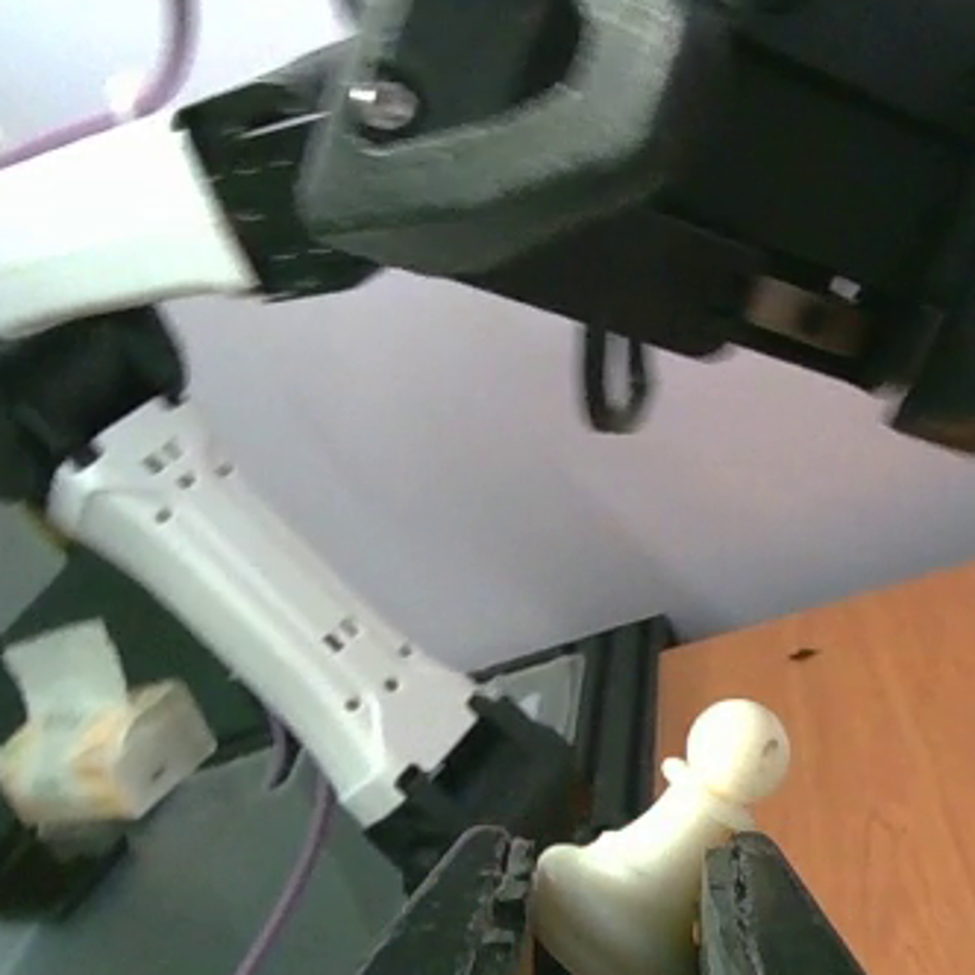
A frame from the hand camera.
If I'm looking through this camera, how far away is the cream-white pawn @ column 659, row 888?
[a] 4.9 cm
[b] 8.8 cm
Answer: b
